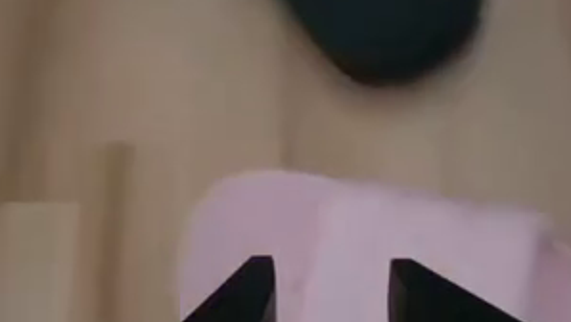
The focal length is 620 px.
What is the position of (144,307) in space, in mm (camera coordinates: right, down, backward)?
(-59, 61, -255)

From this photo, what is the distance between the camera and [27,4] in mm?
319

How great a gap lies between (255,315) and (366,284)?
130 millimetres

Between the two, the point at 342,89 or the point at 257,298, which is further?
the point at 342,89

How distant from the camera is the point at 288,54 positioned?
0.941 feet

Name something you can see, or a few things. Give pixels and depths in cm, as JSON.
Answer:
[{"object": "pink slide", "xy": [353, 303], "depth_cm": 20.4}]

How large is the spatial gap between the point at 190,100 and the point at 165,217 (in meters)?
0.06

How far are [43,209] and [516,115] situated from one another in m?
0.21

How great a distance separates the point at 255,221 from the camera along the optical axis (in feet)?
0.80

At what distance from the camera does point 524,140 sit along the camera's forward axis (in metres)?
0.26

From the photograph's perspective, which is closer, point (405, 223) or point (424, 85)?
point (405, 223)

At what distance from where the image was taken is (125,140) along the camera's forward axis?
28.3cm

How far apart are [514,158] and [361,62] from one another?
75mm

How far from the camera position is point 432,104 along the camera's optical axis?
0.883 feet

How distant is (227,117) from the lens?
0.28 meters

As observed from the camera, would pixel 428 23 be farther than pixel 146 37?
No

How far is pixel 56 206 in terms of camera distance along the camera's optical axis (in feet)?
0.91

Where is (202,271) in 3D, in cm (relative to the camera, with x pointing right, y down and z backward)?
(-3.4, 4.4, -24.7)
